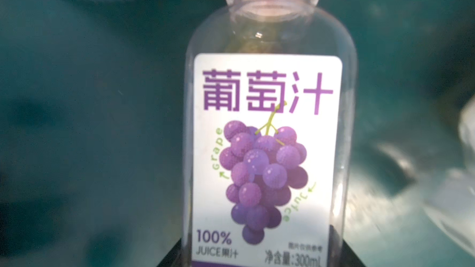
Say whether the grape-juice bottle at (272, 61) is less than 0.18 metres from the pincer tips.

Yes.

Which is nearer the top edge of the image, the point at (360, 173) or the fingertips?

The point at (360, 173).

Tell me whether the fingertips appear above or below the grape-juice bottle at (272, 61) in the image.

Below.

